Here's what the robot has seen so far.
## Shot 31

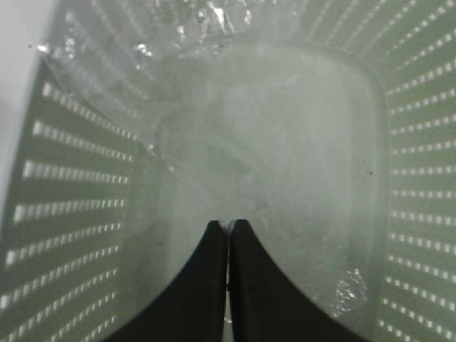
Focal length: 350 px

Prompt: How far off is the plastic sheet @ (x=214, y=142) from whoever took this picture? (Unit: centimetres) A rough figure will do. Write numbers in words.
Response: Eighteen centimetres

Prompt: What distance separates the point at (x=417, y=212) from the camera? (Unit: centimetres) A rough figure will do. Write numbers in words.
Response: Sixteen centimetres

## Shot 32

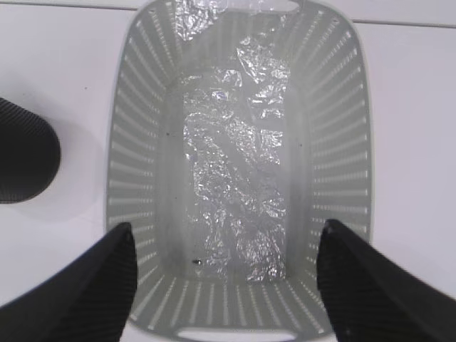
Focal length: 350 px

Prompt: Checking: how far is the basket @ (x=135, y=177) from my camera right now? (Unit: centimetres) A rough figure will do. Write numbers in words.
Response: Twenty-five centimetres

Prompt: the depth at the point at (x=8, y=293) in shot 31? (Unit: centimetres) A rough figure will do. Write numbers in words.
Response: Ten centimetres

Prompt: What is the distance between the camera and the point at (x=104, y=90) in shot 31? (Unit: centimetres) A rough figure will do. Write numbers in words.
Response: Fourteen centimetres

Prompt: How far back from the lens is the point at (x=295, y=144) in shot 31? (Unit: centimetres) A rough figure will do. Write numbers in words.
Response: Eighteen centimetres

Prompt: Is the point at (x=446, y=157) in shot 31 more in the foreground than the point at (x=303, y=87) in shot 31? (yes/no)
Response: Yes

